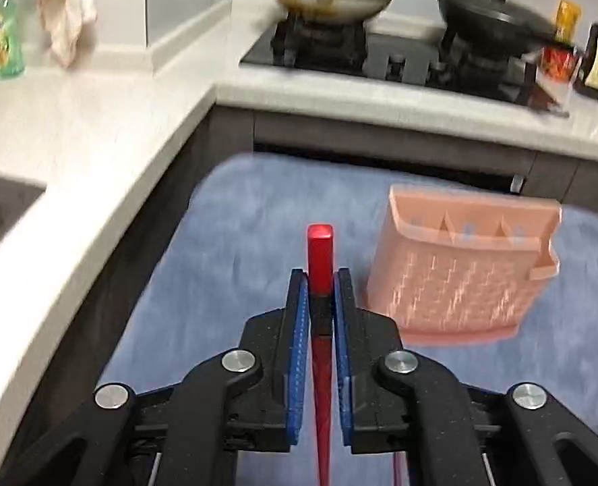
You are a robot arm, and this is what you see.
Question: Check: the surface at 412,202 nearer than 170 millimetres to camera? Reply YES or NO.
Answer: NO.

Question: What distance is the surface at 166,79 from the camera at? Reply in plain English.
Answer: The surface at 166,79 sits about 718 millimetres away.

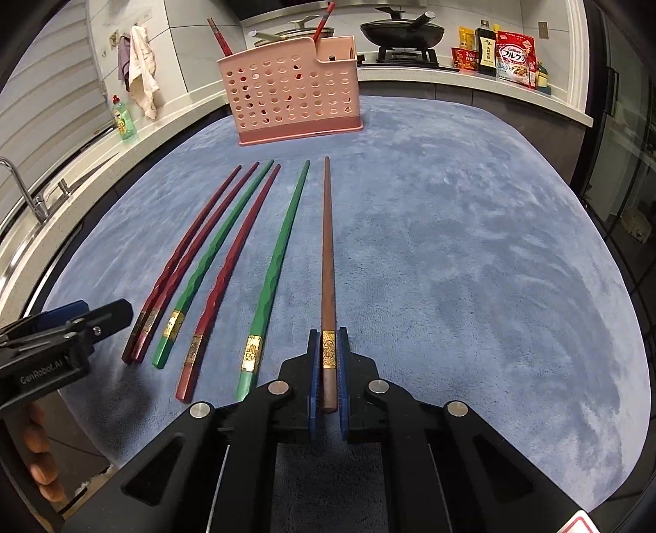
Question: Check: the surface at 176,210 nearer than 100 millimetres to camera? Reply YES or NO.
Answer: NO.

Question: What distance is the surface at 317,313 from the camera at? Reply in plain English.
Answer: The surface at 317,313 sits about 138 millimetres away.

